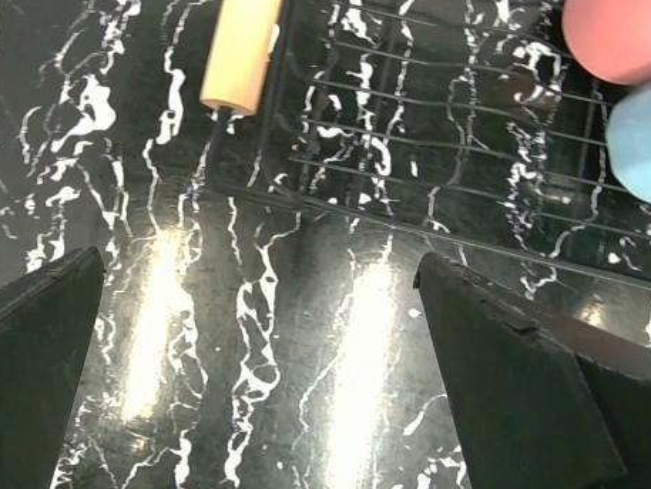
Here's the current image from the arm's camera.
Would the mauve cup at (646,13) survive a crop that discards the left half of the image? yes
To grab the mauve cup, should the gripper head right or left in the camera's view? right
